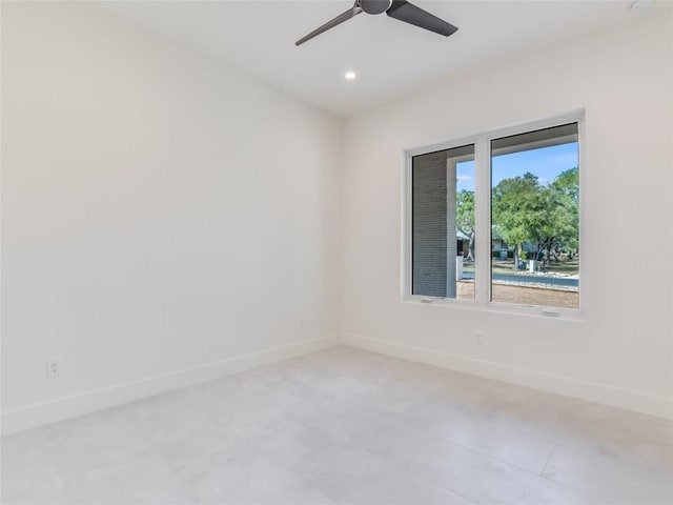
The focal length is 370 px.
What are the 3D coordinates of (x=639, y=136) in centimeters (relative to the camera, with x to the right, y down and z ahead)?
(223, -85, 268)

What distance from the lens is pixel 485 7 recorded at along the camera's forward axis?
2574mm

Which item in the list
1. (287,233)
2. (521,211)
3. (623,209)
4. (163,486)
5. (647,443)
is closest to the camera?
(163,486)

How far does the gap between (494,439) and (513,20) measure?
2920mm

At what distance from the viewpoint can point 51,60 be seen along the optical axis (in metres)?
2.47

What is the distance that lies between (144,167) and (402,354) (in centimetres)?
307

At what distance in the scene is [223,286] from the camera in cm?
343

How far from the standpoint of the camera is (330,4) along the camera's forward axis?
8.40 feet

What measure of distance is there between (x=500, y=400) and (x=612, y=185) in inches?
73.2

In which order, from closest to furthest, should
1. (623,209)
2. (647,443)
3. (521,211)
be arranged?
(647,443) → (623,209) → (521,211)

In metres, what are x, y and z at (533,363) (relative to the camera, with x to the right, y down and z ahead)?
(1.69, 0.95, 3.13)

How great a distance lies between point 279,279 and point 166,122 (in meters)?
1.81

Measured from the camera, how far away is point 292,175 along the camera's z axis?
406cm

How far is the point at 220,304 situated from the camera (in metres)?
3.40

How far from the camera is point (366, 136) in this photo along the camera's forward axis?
4.40 metres

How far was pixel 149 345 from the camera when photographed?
294 centimetres

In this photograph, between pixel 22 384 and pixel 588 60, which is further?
pixel 588 60

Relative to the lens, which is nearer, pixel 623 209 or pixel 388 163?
pixel 623 209

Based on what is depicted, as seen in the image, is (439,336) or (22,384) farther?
(439,336)

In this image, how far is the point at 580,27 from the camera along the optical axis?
278 centimetres

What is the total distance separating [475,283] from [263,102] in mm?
2821

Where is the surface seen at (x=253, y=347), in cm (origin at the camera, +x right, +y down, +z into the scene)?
(-83, 95, 366)

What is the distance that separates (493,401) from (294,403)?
5.05 ft
